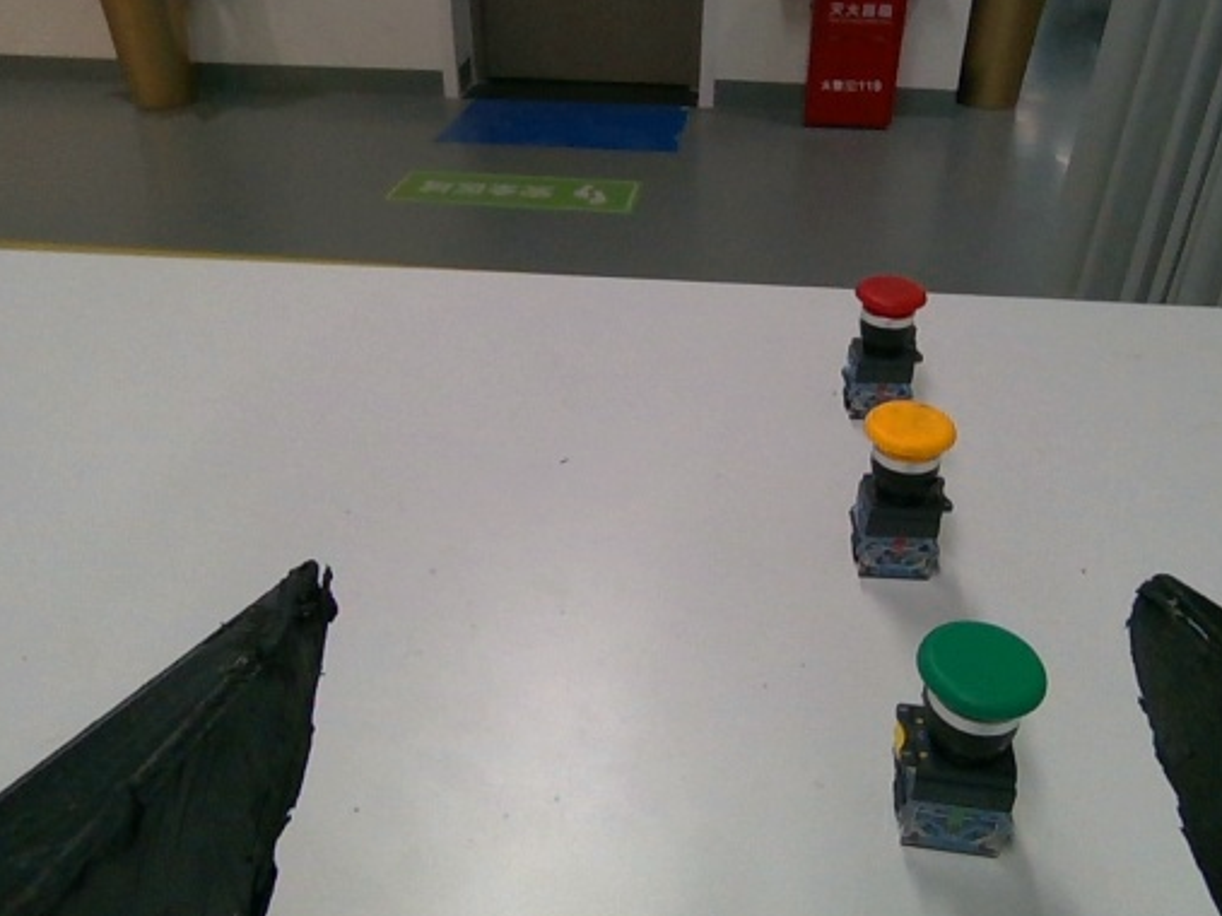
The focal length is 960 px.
**Would you mind estimating how wide the yellow button at x=912, y=432 is (m)?**
0.037 m

**Depth to the yellow button at x=912, y=432, please. In m, please.**
0.396 m

